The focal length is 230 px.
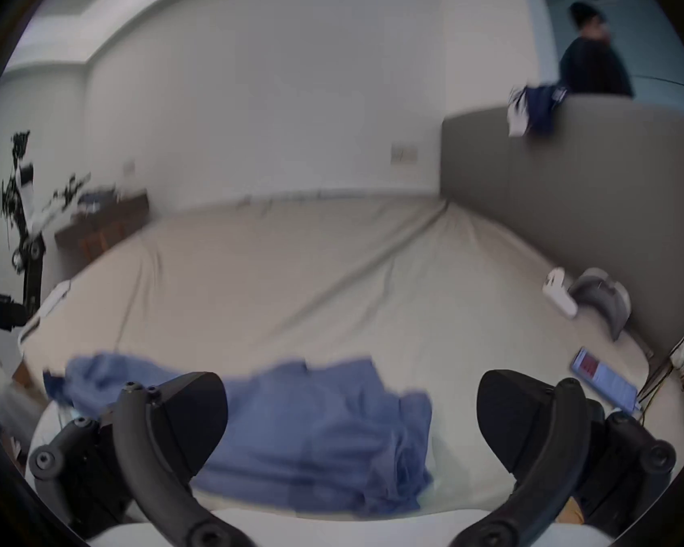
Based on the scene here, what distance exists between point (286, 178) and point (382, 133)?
1.653ft

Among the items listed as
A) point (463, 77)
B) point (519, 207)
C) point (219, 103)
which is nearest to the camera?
point (519, 207)

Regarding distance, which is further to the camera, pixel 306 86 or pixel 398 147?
pixel 398 147

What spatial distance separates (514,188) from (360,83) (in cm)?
79.9

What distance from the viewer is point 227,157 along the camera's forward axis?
916mm

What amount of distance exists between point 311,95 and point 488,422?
1.156m

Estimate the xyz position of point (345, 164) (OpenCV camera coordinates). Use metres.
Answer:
(0.015, -0.509, 0.992)

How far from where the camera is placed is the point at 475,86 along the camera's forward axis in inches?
25.07

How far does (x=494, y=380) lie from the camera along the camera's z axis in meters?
0.068

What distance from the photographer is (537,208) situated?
481mm

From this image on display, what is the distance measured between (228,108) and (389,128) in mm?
770

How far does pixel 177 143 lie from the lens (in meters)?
0.836

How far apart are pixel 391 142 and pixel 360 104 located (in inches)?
9.25

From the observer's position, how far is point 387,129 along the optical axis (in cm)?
92.2

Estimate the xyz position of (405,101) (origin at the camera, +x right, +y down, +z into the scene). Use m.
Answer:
(0.294, -0.810, 0.853)

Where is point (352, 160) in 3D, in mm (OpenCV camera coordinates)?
(45, -530, 985)

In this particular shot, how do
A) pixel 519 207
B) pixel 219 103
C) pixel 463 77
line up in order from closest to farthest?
1. pixel 519 207
2. pixel 463 77
3. pixel 219 103

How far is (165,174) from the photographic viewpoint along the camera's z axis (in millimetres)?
900

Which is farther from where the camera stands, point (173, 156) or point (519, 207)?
point (173, 156)

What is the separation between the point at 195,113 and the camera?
78.0 centimetres

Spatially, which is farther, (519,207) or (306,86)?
(306,86)

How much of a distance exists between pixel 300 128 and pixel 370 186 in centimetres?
43.2

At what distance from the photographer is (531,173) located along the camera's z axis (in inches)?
18.33
